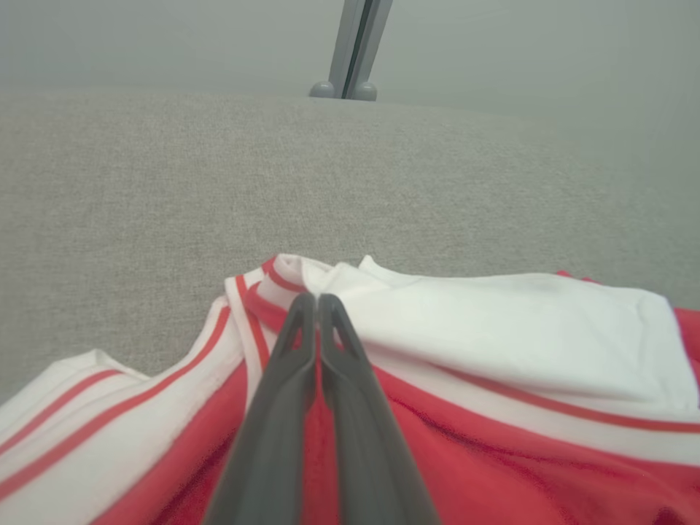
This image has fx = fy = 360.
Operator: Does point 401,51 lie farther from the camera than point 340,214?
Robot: yes
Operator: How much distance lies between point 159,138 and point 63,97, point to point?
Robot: 3.1 inches
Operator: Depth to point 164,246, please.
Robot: 6.0 inches
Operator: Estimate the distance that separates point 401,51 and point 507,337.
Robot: 22.4 inches
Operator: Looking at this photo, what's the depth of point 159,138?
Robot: 8.0 inches
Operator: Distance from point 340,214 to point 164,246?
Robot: 3.5 inches
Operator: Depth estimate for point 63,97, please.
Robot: 8.3 inches
